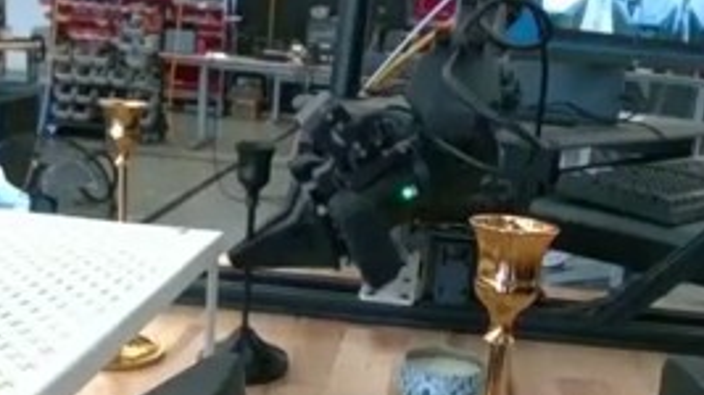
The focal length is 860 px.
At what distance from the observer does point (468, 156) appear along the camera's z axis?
0.559 meters

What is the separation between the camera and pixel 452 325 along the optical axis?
2.536 ft

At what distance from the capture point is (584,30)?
3.185ft

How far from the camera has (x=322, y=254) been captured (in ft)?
1.846

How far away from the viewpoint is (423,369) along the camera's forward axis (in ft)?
1.974

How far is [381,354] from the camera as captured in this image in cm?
68.6

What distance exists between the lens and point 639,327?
78.7cm

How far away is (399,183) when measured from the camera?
21.53 inches
